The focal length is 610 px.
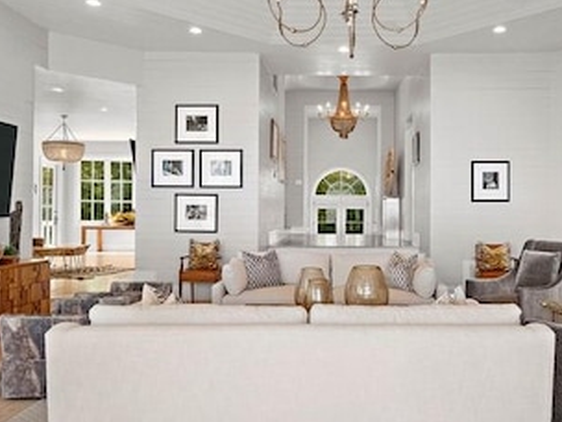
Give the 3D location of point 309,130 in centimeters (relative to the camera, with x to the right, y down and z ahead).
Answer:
(65, -173, 1327)

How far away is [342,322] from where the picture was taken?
109 inches

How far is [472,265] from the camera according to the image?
804cm

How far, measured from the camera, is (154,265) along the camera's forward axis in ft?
27.8

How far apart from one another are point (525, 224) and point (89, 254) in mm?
10811

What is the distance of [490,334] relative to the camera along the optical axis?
2.61 m

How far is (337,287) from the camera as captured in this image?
5869mm

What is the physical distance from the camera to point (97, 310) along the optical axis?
2947mm

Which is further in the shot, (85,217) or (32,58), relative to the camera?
(85,217)

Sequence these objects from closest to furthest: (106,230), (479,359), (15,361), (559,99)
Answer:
(479,359), (15,361), (559,99), (106,230)

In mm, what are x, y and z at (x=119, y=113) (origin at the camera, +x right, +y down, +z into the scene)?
(-2957, -1789, 11683)

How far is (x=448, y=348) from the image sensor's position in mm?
2611

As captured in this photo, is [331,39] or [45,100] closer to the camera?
[331,39]

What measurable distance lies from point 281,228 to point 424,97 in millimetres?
3427

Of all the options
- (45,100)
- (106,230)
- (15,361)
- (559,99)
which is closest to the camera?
(15,361)

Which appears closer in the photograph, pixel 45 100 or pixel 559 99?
pixel 559 99

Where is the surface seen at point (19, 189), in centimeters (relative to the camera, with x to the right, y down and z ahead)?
(-297, -24, 731)

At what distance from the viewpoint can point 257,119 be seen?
8.35m

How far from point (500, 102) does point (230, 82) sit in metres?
3.66

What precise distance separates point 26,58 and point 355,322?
607 centimetres

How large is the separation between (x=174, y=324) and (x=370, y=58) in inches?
249

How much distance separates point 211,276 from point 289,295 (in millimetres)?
2339

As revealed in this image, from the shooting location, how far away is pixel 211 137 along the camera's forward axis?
8374mm
